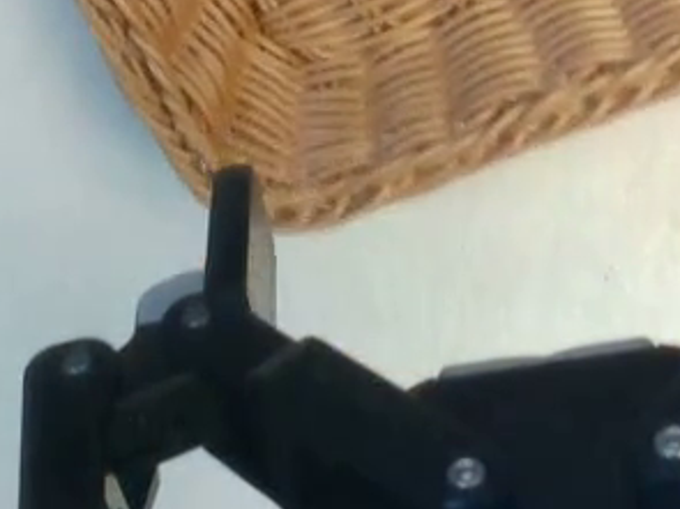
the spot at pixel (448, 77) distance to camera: 42.9 centimetres
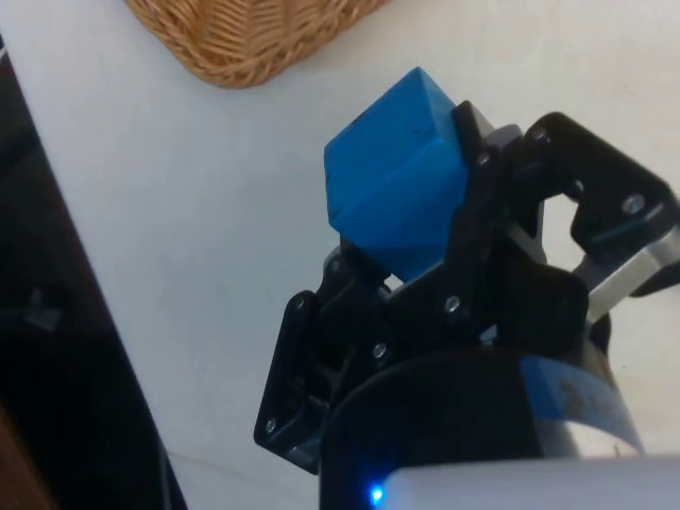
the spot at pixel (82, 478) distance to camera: 152.7 centimetres
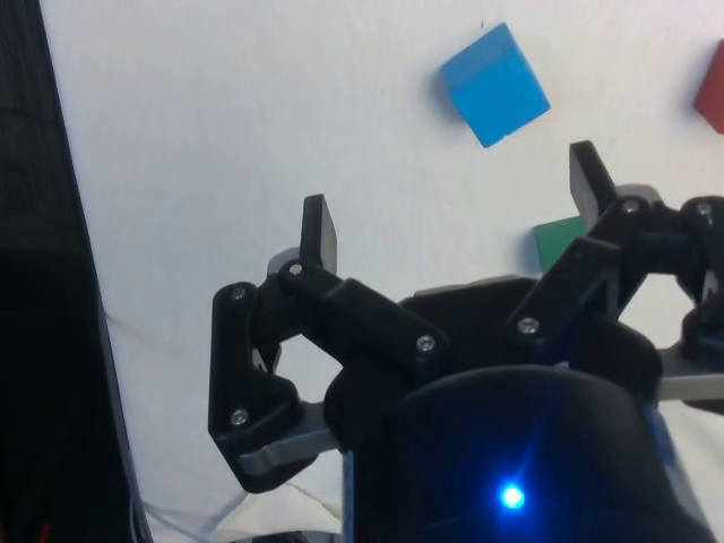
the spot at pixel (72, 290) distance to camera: 152.2 centimetres
